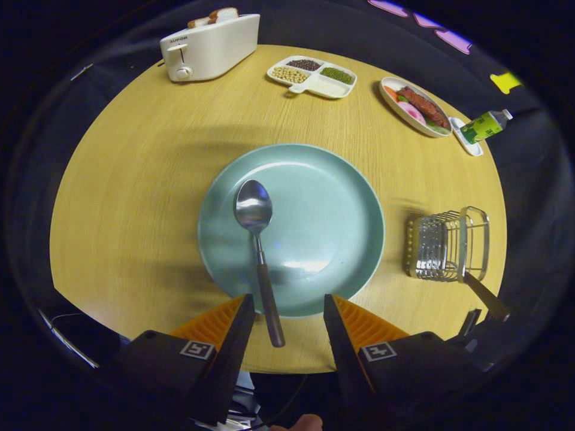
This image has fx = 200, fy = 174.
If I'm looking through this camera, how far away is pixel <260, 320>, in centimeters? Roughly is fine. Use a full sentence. Relative to the camera, pixel <260, 320> sits at a depth of 20 cm.
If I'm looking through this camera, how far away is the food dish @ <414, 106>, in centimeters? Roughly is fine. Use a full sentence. Relative to the camera, the food dish @ <414, 106> sits at a depth of 29 cm.
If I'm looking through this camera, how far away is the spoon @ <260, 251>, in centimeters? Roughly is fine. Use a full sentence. Relative to the camera, the spoon @ <260, 251> sits at a depth of 20 cm.
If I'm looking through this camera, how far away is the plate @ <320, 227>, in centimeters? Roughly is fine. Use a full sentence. Relative to the camera, the plate @ <320, 227> sits at a depth of 22 cm.
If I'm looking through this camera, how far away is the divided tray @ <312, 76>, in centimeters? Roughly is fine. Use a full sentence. Relative to the camera, the divided tray @ <312, 76> sits at a depth of 27 cm.
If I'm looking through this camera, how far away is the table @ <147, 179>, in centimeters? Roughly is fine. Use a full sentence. Relative to the camera, the table @ <147, 179> sits at a depth of 21 cm.
